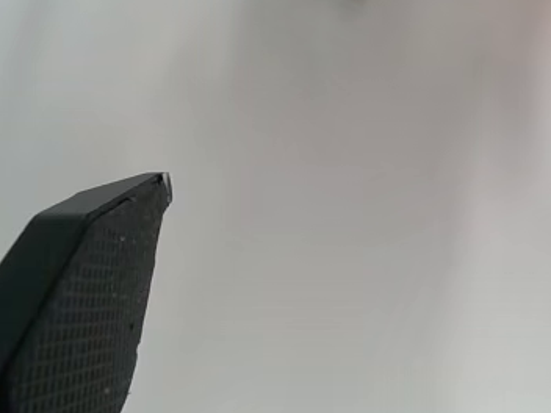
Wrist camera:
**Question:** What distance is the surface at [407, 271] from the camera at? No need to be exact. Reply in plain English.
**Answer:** 151 millimeters.

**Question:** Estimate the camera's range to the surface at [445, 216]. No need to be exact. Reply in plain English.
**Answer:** The surface at [445, 216] sits about 154 millimeters away.

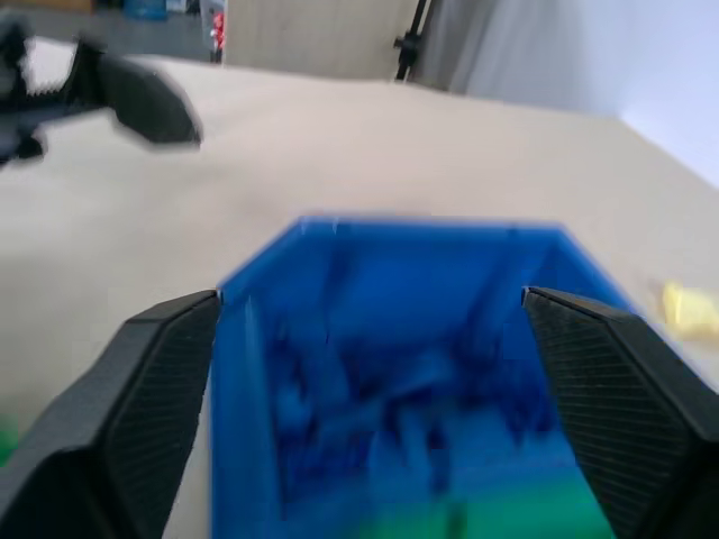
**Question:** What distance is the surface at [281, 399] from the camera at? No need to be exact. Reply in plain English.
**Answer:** 172 millimeters.

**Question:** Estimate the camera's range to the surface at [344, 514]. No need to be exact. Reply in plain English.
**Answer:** The surface at [344, 514] sits about 110 millimeters away.

